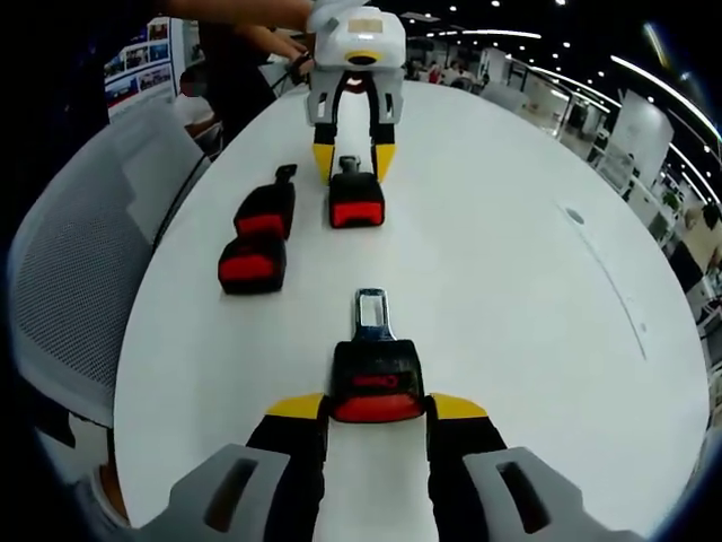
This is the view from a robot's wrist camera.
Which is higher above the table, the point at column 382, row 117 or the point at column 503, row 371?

the point at column 382, row 117

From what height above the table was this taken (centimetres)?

15.1 cm

